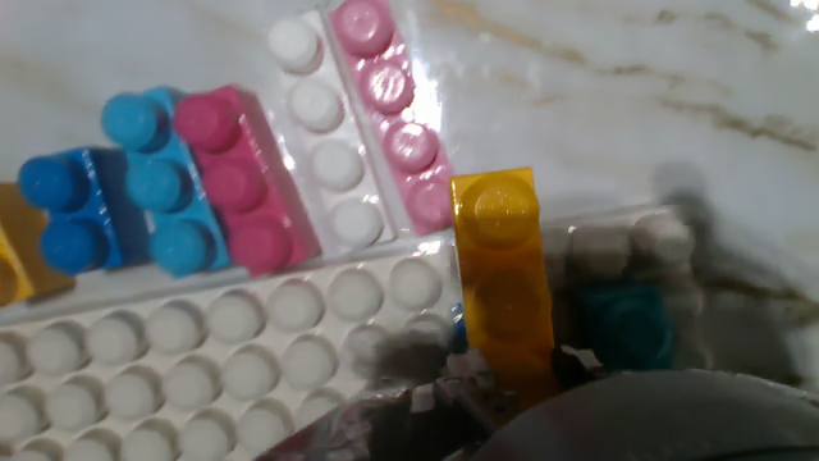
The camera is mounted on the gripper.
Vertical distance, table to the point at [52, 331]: 0.040 m
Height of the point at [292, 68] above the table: 0.031 m
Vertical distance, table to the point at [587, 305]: 0.060 m
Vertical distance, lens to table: 0.324 m
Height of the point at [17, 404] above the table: 0.042 m
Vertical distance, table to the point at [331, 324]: 0.029 m
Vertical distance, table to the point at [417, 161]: 0.033 m
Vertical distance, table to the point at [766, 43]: 0.000 m
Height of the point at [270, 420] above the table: 0.035 m
